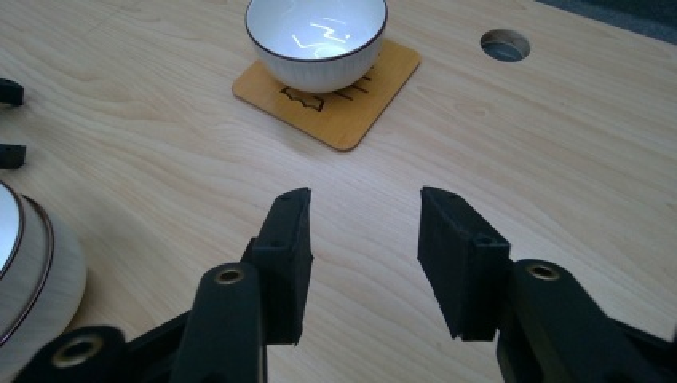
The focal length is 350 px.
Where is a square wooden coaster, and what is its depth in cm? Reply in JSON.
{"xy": [334, 115], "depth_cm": 31.3}
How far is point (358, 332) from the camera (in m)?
0.234
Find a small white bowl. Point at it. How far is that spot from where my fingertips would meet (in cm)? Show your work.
Where the fingertips would meet: pixel (365, 211), depth ≈ 11.2 cm
Small white bowl: pixel (316, 35), depth ≈ 30.6 cm
Ahead = object depth - fingertip depth = 30.6 - 11.2 = 19.4 cm
Right of the fingertips ≈ -2.7 cm
Down from the fingertips ≈ -14.4 cm
Distance = √(ahead² + right² + down²) = √(19.4² + (-2.7)² + (-14.4)²) = 24.3 cm
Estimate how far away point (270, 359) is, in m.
0.227
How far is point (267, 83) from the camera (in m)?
0.334
